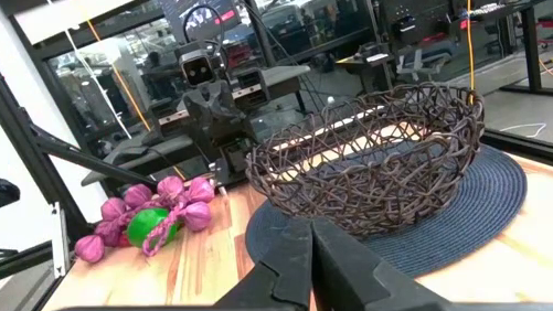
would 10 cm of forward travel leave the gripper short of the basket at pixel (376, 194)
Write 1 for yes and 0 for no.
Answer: 1
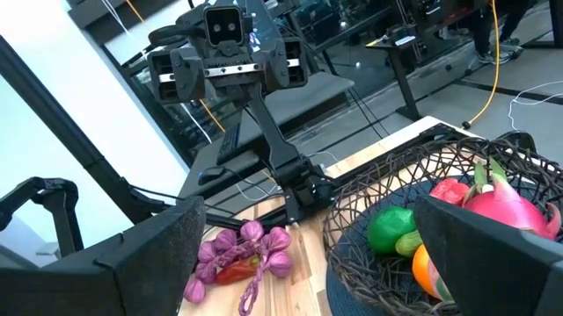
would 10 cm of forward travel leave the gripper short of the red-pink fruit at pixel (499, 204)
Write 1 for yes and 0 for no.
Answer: 1
